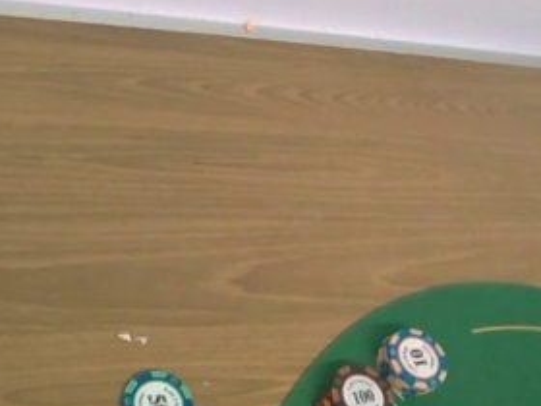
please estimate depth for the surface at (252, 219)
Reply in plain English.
I'd say 0.510 meters.

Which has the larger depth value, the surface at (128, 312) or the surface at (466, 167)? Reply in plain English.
The surface at (466, 167) is further away.

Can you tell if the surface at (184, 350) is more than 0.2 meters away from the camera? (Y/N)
Y

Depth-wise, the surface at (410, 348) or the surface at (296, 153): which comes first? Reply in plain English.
It looks like the surface at (410, 348) is nearer.

